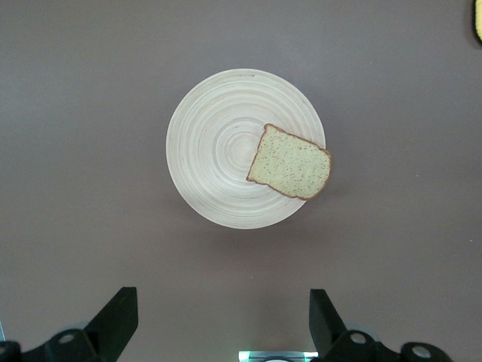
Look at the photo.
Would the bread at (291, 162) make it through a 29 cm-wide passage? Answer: Yes.
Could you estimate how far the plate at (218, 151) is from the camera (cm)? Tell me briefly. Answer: 57.6 cm.
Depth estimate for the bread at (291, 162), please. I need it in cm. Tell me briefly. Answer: About 53.5 cm.
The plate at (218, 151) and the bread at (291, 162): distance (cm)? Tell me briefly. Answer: About 14.4 cm apart.
